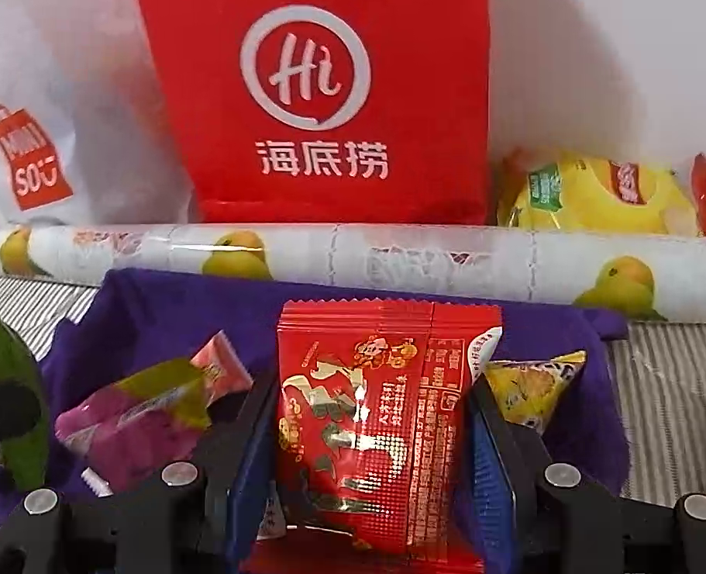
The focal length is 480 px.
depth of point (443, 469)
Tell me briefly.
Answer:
9.2 cm, roughly.
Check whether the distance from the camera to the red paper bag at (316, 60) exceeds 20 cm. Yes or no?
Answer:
Yes.
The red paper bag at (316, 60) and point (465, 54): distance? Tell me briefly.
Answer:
~8.9 cm
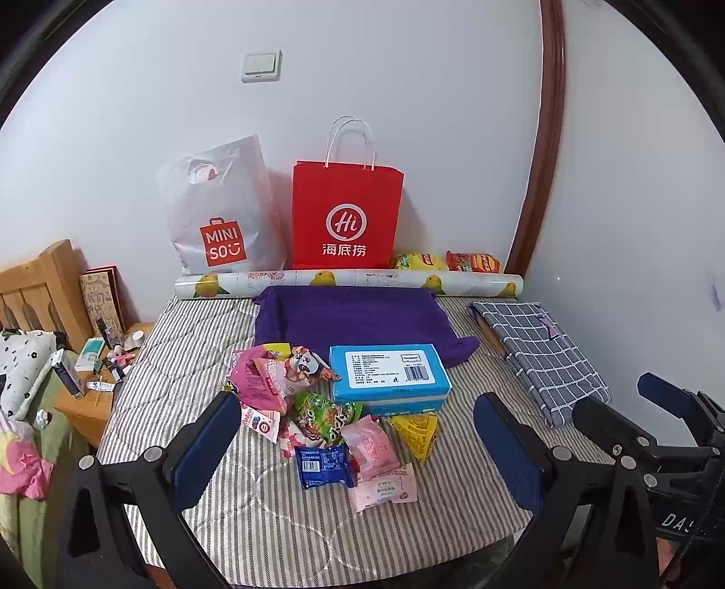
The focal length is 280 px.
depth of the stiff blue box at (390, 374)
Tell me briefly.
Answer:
35.7 cm, roughly.
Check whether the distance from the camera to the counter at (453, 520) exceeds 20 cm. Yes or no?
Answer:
Yes.
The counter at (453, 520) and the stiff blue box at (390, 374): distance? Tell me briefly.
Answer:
~20.8 cm
